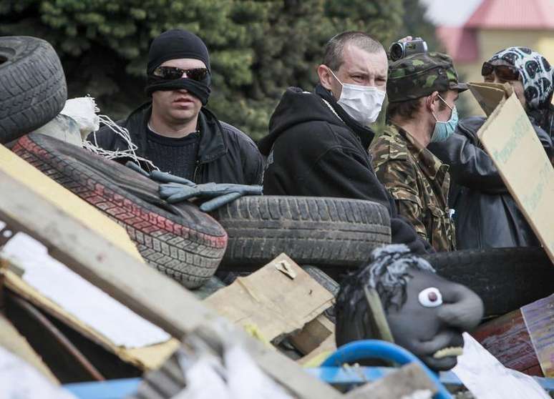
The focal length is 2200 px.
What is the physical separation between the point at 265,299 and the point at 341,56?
3.48 m

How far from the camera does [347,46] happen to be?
415 inches

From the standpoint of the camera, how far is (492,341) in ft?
29.0

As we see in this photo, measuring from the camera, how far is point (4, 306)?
5.47 m

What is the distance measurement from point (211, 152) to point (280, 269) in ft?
10.9

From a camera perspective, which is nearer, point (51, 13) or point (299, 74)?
point (51, 13)

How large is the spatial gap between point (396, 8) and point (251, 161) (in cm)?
1977

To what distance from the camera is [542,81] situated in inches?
479

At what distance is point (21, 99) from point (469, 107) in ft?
160

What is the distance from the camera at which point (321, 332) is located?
24.3ft

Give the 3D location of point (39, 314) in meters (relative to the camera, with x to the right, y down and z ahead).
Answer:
(-0.59, 0.28, 5.43)

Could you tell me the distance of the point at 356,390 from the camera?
4.50m

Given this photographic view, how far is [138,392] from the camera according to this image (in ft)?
13.3

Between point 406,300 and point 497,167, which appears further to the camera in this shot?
point 497,167

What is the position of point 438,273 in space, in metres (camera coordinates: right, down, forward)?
(0.61, 0.28, 8.30)

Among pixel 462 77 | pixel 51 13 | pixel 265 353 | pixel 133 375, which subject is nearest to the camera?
pixel 265 353

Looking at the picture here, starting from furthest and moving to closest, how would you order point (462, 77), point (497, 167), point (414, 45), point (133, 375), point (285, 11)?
point (462, 77)
point (285, 11)
point (414, 45)
point (497, 167)
point (133, 375)

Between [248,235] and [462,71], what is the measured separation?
55.5 m

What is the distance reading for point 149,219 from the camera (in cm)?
766

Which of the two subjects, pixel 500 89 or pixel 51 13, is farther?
pixel 51 13

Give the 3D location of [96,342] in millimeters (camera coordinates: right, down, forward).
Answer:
(-451, 358, 5504)

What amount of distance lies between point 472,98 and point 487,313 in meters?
49.2

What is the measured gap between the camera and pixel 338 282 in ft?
28.1
